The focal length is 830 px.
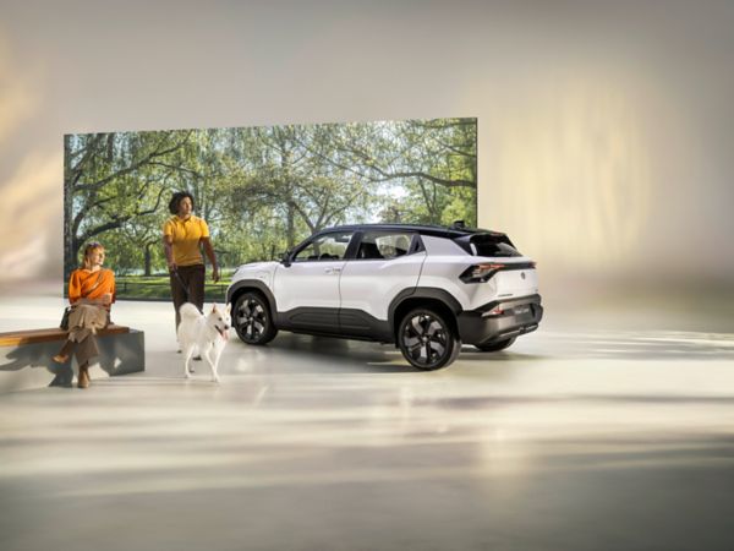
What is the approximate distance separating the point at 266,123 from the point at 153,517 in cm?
1386

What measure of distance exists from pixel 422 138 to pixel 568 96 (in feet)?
9.01

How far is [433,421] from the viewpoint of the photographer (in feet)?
18.9

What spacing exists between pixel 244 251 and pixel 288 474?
12571 mm

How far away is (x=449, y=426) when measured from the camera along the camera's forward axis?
5594 mm

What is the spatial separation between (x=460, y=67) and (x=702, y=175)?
4.77 m

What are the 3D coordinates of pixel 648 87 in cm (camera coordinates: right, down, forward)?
(502, -334, 1474)

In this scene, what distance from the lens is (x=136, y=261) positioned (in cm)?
1738

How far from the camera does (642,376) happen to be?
7.83m

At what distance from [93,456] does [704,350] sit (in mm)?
7357

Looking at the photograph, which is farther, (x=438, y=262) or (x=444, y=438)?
(x=438, y=262)

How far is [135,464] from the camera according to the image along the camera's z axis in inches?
181

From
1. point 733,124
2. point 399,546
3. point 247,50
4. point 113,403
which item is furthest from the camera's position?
point 247,50

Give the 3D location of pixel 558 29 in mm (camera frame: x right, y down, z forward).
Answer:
(3495, -4478, 15125)

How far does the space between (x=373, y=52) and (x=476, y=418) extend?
11.5 meters

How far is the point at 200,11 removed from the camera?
17094 mm

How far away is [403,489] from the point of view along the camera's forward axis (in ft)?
13.6

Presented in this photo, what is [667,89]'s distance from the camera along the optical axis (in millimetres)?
14688

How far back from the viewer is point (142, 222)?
17.5 metres

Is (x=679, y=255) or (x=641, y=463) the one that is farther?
(x=679, y=255)

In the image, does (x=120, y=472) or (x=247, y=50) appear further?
(x=247, y=50)

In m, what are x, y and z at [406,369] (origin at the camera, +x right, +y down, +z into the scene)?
(0.39, 0.92, 8.10)

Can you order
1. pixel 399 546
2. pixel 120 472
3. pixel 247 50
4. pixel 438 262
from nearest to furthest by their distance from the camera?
1. pixel 399 546
2. pixel 120 472
3. pixel 438 262
4. pixel 247 50
